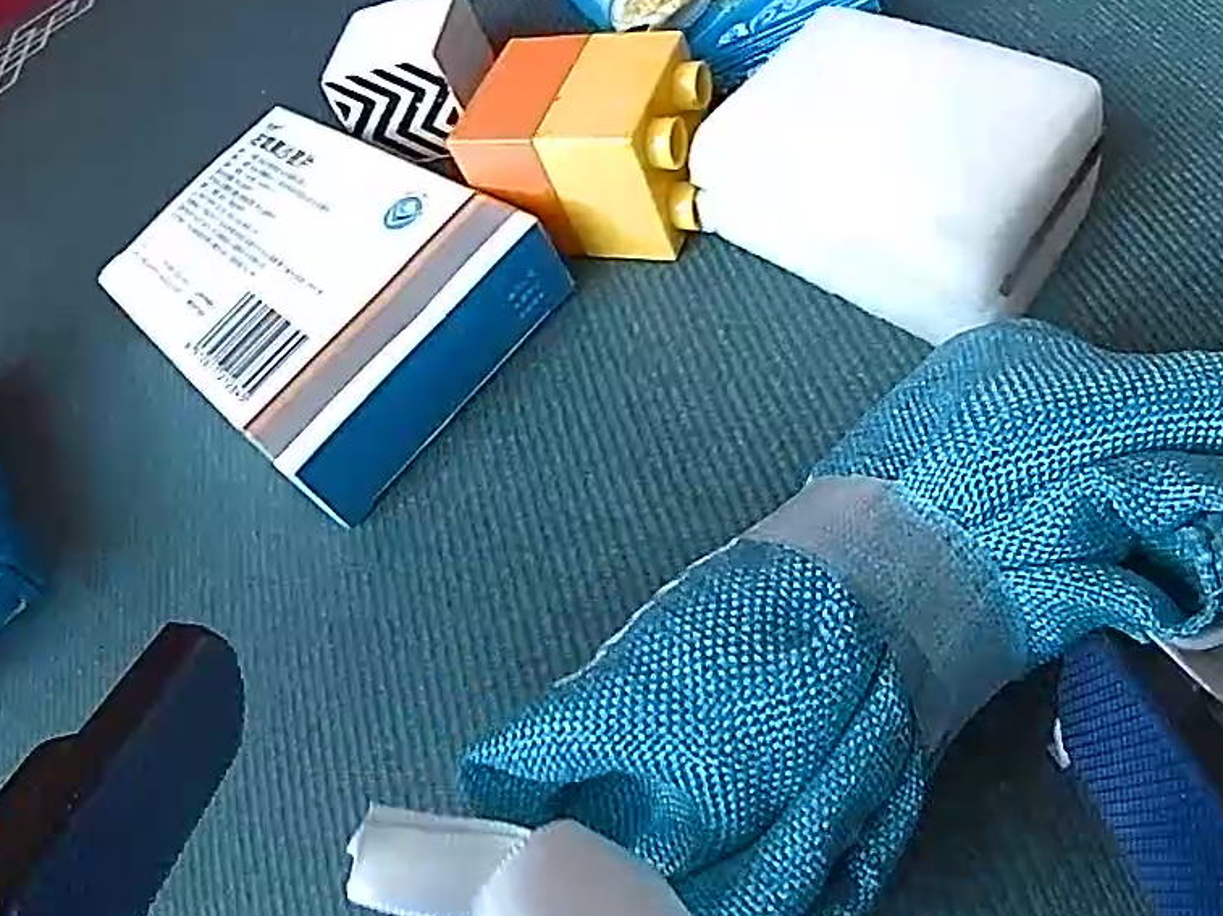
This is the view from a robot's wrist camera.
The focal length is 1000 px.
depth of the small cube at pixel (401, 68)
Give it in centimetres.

I'd estimate 21.2 centimetres.

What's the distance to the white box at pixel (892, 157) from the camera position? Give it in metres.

0.153 metres or so.

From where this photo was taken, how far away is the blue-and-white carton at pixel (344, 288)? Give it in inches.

7.2 inches.

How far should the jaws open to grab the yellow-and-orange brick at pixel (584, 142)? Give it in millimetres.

Just about 45 millimetres.

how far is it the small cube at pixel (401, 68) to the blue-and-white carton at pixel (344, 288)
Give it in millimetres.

Roughly 59 millimetres.

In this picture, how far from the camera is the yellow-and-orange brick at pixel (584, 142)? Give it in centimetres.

It's roughly 17.4 centimetres from the lens.

